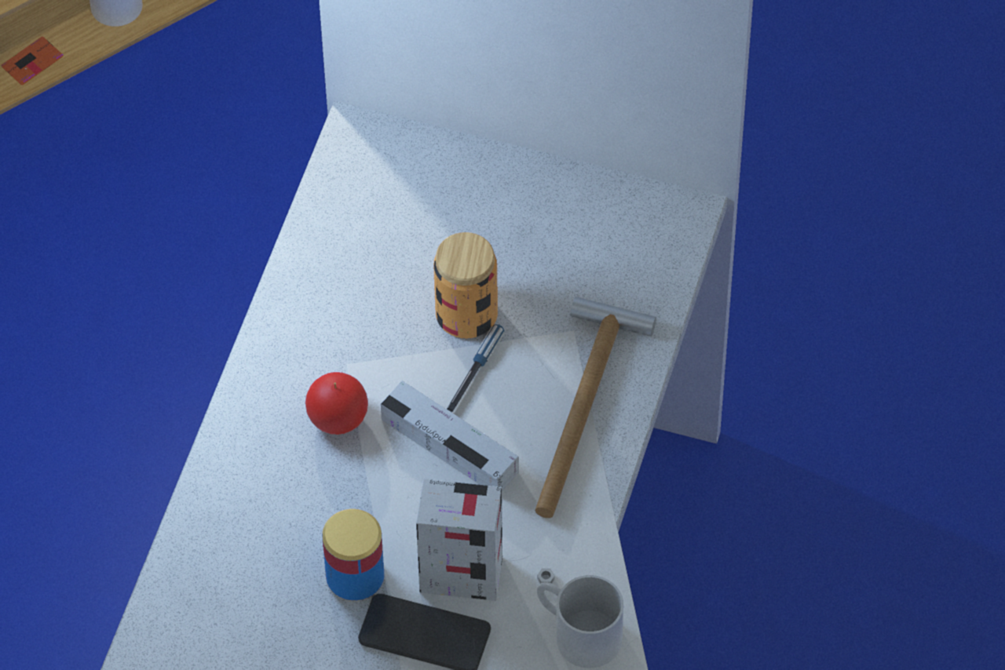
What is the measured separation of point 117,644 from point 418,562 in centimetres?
39.2

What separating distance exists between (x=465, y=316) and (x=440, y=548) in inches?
15.28

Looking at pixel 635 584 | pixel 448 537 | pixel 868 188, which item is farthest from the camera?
pixel 868 188

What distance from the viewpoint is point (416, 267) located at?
16.944ft

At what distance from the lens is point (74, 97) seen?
6.105 meters

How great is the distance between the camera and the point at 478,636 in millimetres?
4849

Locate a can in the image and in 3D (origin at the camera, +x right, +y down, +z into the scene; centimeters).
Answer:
(353, 555), at (-18.3, 27.2, 479.8)

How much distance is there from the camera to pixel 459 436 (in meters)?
4.971

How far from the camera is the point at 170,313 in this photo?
5.882 metres

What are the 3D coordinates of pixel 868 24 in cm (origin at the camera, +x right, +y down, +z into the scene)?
(58.1, -49.3, 617.3)

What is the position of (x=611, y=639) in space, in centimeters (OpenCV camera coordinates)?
(13.4, 37.6, 479.1)

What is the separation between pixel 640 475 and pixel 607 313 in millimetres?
673

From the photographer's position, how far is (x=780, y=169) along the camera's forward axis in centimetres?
602.0

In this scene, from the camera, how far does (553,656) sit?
4.843 m

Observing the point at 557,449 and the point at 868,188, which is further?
the point at 868,188

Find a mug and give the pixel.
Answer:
[586,619]

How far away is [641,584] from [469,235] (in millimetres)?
808

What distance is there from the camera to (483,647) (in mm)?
4841

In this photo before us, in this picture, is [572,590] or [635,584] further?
[635,584]
